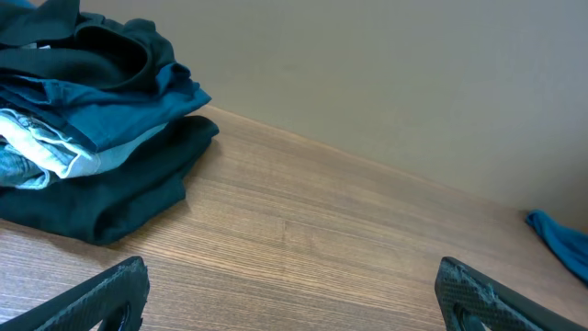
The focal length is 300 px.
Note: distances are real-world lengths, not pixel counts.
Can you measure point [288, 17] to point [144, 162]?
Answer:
about 35.7 cm
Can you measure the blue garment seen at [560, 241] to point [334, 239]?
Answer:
about 60.2 cm
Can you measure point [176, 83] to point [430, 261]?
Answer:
about 42.6 cm
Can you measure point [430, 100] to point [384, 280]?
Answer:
about 39.6 cm
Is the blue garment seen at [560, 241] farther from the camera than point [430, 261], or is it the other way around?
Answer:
the blue garment seen at [560, 241]
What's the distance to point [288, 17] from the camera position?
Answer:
about 51.5 cm
